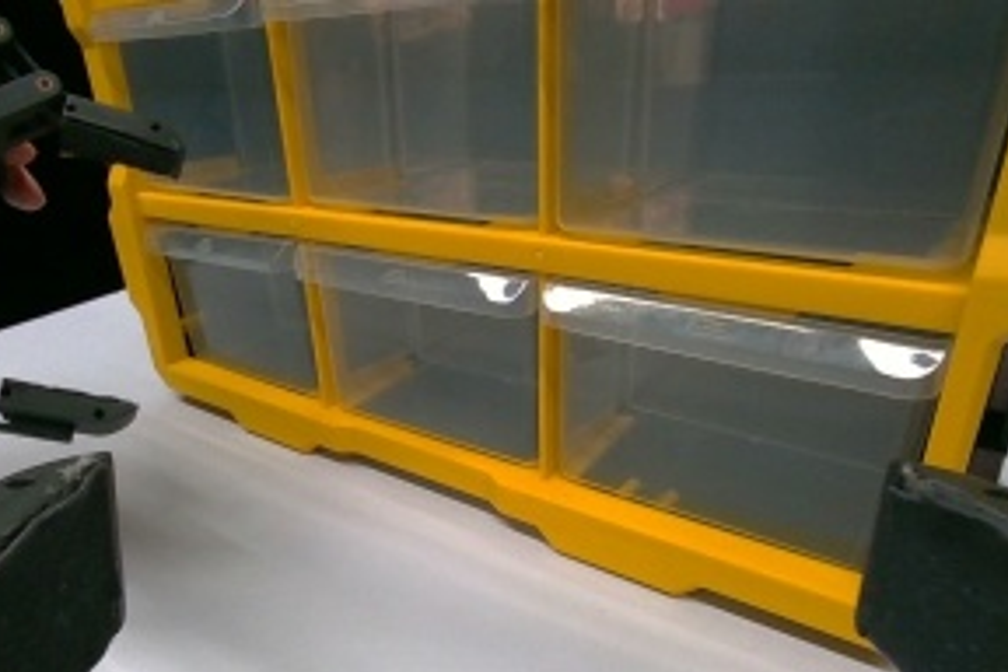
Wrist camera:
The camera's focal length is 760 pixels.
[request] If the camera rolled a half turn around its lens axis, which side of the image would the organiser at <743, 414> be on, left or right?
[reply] left
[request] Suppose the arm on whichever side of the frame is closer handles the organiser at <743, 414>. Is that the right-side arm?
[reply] yes
